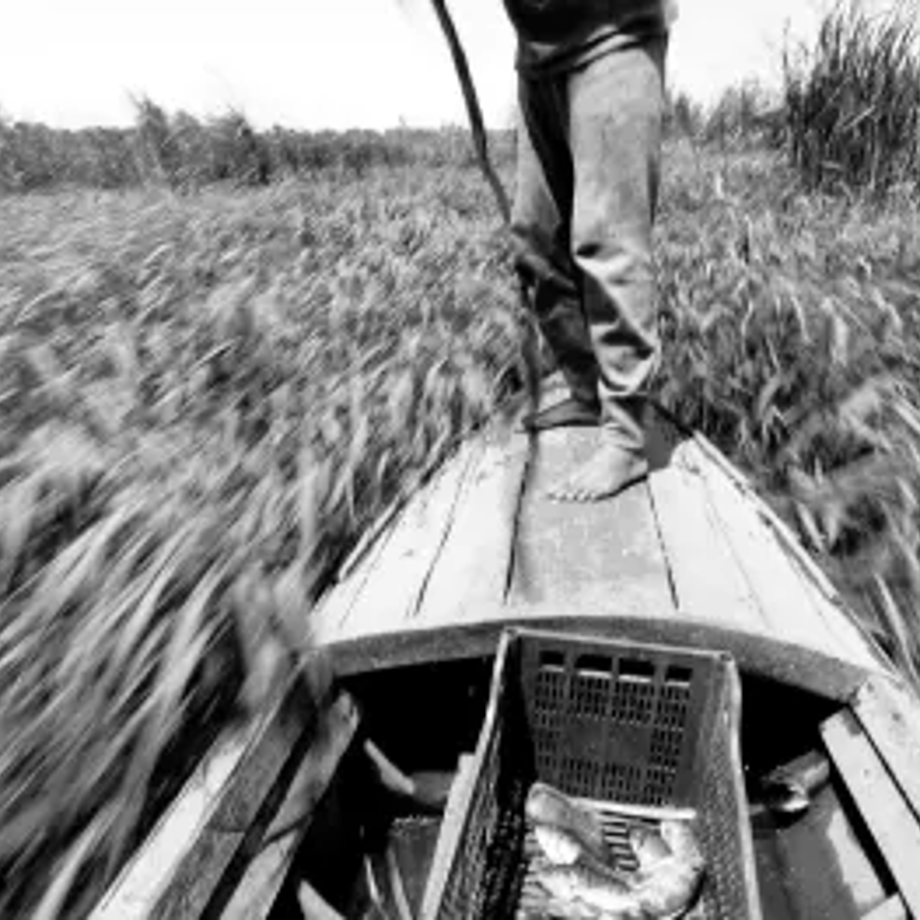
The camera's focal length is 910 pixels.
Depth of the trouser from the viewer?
From the viewpoint of this photo, the trouser is 172 cm away.

